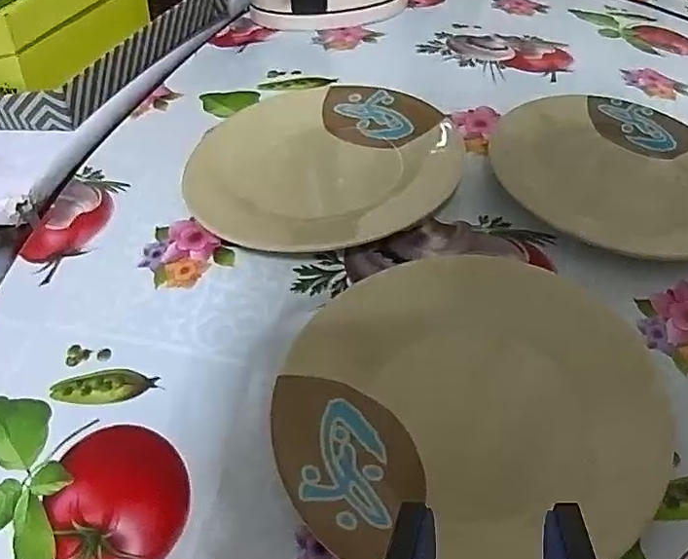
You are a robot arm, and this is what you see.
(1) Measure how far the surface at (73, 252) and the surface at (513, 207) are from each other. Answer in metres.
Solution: About 0.238 m.
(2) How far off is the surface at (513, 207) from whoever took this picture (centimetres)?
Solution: It's about 29.9 cm away.
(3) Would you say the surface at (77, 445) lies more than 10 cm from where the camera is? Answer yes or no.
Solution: Yes
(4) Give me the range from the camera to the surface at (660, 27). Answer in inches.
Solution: Close to 19.4 in.
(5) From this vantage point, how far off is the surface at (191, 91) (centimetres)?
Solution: It's roughly 41.7 cm from the lens.
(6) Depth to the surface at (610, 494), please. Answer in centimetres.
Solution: The depth is 18.0 cm.
